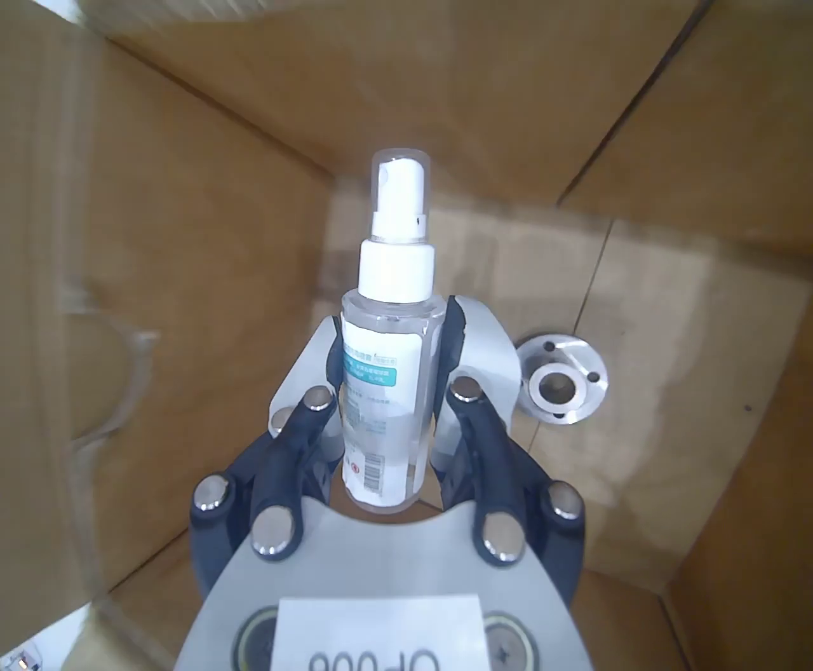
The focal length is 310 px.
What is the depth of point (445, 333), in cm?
11.0
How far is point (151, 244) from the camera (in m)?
0.118
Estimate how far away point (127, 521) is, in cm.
13.6
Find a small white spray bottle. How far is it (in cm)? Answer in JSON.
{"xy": [390, 318], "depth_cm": 9.8}
